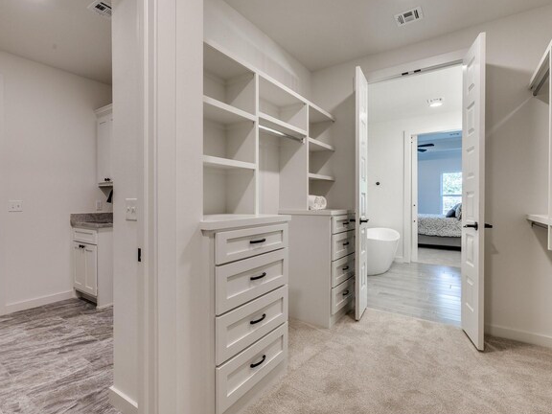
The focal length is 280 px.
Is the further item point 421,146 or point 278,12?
point 421,146

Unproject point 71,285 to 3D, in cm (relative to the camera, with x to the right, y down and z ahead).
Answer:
(-240, 92, 342)

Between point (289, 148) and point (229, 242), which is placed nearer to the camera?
point (229, 242)

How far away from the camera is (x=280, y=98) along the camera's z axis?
103 inches

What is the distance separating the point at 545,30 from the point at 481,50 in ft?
2.38

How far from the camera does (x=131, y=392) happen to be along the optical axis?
4.97 feet

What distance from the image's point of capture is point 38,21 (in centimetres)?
243

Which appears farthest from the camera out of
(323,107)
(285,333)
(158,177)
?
(323,107)

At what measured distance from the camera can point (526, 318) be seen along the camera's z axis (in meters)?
2.26

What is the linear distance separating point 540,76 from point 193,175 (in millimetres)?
2529

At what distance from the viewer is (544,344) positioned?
2.17 metres

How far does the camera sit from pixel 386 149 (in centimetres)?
548

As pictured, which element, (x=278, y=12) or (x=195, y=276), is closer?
(x=195, y=276)

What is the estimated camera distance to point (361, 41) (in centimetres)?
274

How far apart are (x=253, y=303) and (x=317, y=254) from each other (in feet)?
3.71

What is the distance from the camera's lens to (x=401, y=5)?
2.22 m

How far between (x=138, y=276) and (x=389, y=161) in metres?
5.21

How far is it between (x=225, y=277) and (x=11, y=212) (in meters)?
2.94

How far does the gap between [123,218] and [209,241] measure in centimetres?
49

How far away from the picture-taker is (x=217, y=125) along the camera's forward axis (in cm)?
215

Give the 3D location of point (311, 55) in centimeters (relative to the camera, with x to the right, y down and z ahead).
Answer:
(38, -161, 300)

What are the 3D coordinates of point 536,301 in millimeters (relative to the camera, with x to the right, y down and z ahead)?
(2082, 755, 2222)

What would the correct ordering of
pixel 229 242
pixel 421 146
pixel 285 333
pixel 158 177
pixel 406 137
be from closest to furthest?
1. pixel 158 177
2. pixel 229 242
3. pixel 285 333
4. pixel 406 137
5. pixel 421 146
